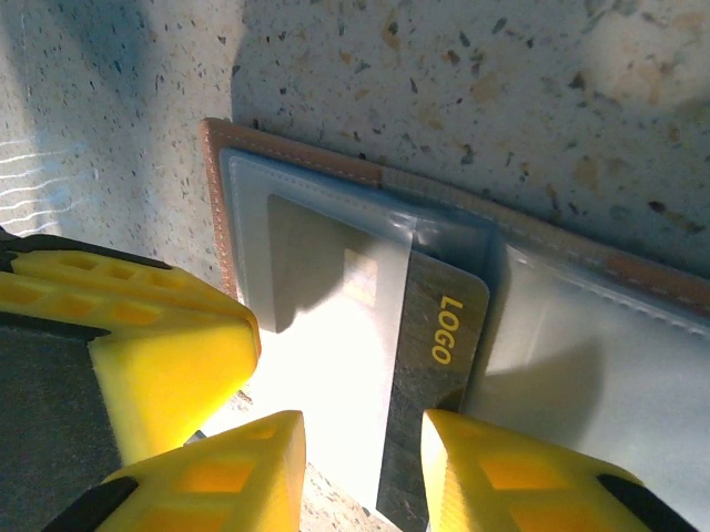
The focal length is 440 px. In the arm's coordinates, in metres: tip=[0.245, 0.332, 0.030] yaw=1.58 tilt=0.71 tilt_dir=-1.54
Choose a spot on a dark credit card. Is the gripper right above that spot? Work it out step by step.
Dark credit card: at (444, 333)
Spot straight below the gripper: (393, 403)
Gap right in the image ≈ 0.012 m
Gap up in the image ≈ 0.025 m
Image right, in the arm's axes = (cos(yaw), sin(yaw)) = (cos(1.58), sin(1.58)) = (-0.009, 1.000)
Image up, in the arm's axes = (-sin(yaw), cos(yaw)) = (-1.000, -0.009)
Move = gap right * image right + gap up * image up = 0.012 * (-0.009, 1.000) + 0.025 * (-1.000, -0.009) = (-0.025, 0.012) m
Target = tip + move = (0.245, 0.332) + (-0.025, 0.012) = (0.220, 0.344) m
Length of the move = sqrt((-0.025)^2 + 0.012^2) = 0.028 m
Lined up (within 0.02 m)? 0.028 >= 0.02, so no
